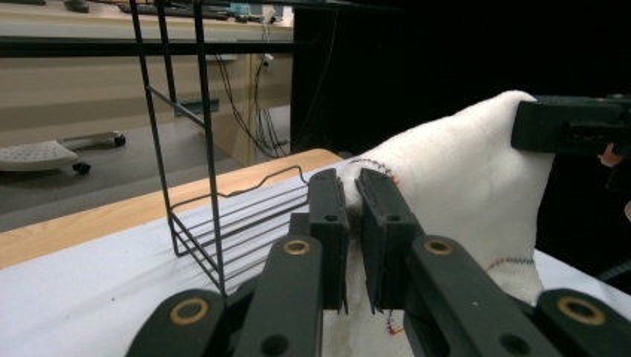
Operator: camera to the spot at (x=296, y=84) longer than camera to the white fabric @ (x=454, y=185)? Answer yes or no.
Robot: Yes.
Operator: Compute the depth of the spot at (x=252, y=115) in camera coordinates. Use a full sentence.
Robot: Seen from the camera, the spot at (x=252, y=115) lies at a depth of 1.673 meters.
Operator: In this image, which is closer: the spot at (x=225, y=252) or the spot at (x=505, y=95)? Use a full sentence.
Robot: In the depth comparison of the spot at (x=225, y=252) and the spot at (x=505, y=95), the closer one is the spot at (x=505, y=95).
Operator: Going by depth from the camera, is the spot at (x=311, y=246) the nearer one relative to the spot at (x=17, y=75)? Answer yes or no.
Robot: Yes.
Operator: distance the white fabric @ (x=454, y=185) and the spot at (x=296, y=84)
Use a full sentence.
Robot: The real-world distance between the white fabric @ (x=454, y=185) and the spot at (x=296, y=84) is approximately 1.439 meters.
